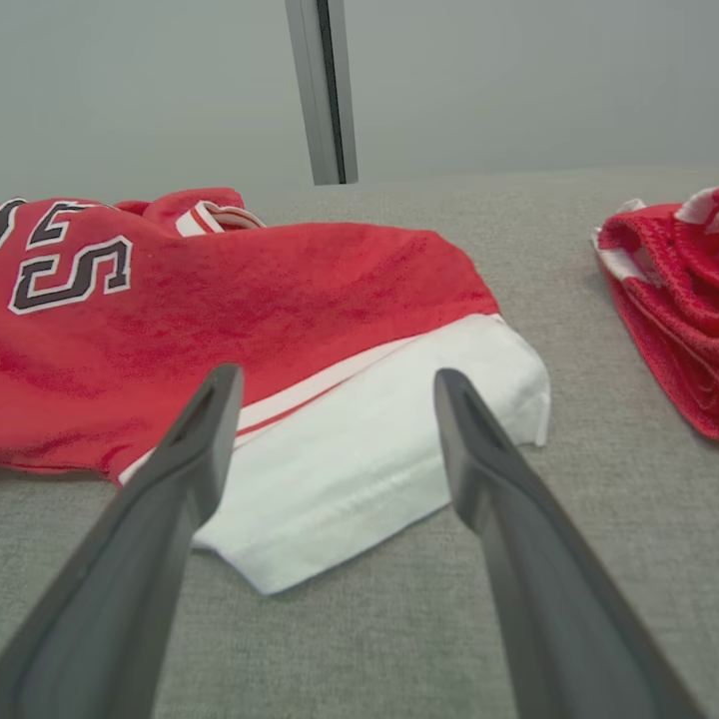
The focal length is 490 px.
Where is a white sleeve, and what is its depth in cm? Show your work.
Position in the image: (387, 480)
Edges: (210, 550), (539, 356)
Apparent span = √((539 - 210)² + (550 - 356)²) = 382 px
Real span ≈ 12.7 cm
Depth = focal length · real span / apparent span = 490 · 12.7 / 382 = 16.3 cm
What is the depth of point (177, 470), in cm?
7.9
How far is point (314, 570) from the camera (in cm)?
14.6
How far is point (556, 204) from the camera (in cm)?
32.0
